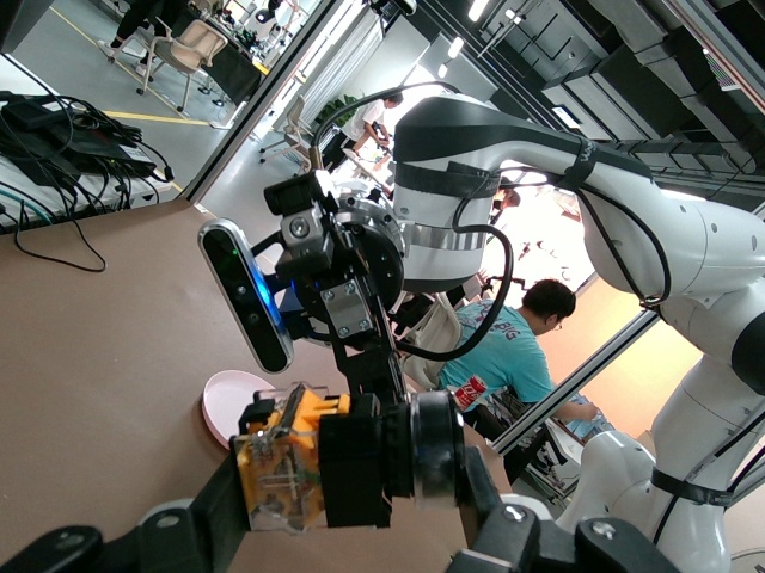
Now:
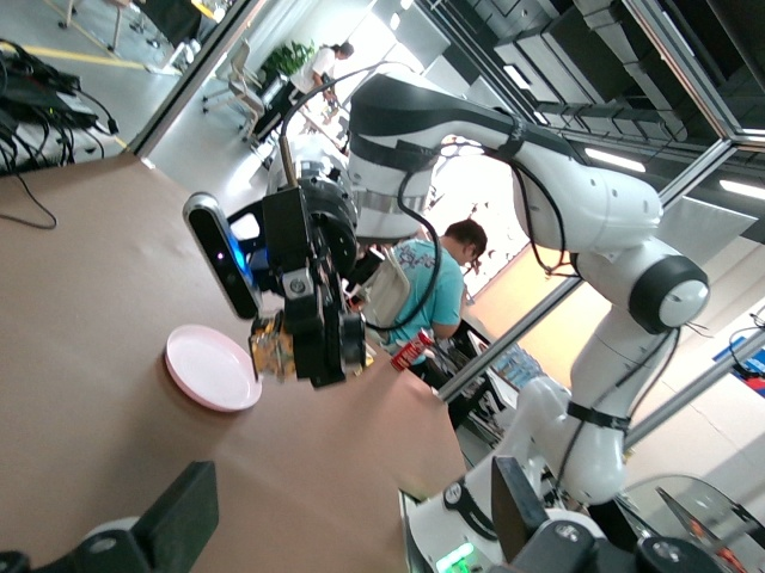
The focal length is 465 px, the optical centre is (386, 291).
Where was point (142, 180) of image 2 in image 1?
[193, 224]
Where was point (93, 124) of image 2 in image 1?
[151, 172]
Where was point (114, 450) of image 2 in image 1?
[139, 508]
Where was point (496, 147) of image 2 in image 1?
[562, 171]
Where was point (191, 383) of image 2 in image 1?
[227, 433]
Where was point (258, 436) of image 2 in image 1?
hidden
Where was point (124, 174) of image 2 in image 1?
[176, 219]
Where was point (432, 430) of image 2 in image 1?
hidden
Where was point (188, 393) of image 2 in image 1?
[223, 444]
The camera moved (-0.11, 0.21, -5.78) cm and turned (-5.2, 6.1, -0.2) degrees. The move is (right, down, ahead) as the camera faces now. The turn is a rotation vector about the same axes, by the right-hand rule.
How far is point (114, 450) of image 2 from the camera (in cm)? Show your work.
Same point in image 1: (139, 508)
Lens distortion: small
Corrected for the turn = (139, 508) rotated by (5.2, -6.1, 0.2) degrees = (82, 470)
Shift in x = 82 - 114 = -32 px
Pixels from centre = 82 - 386 = -304 px
Depth = (focal length * move right - pixels from centre * move ahead) / shift = (465 * (-0.11) - (-304) * (-5.78)) / (-32) = (-51.15 - 1757.12) / (-32) = -1808.27 / (-32) = 56.5 cm
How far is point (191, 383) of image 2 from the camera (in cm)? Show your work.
Same point in image 1: (227, 433)
Lens distortion: small
Corrected for the turn = (227, 433) rotated by (5.2, -6.1, 0.2) degrees = (174, 392)
Shift in x = 174 - 191 = -17 px
Pixels from centre = 174 - 386 = -212 px
Depth = (focal length * move right - pixels from centre * move ahead) / shift = (465 * (-0.11) - (-212) * (-5.78)) / (-17) = (-51.15 - 1225.36) / (-17) = -1276.51 / (-17) = 75.1 cm
